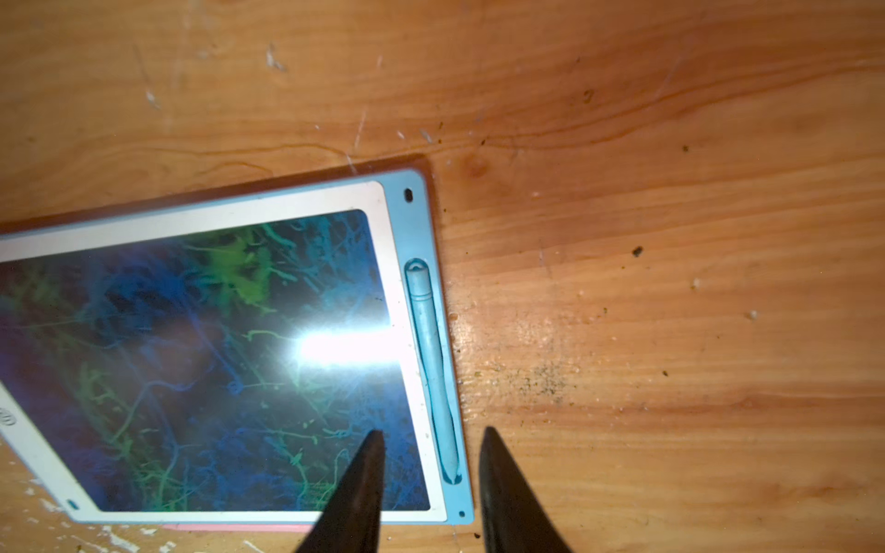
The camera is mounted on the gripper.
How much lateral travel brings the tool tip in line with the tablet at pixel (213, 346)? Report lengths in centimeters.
Should be 11.0 cm to the left.
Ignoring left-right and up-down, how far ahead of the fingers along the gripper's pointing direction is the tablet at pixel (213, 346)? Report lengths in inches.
2.3 in ahead.
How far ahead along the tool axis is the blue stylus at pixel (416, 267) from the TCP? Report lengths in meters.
That'd be 0.053 m.
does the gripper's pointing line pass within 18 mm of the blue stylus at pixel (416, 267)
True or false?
false
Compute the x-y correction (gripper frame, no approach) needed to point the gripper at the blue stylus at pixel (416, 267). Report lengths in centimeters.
It's 0.9 cm to the left and 3.2 cm up.
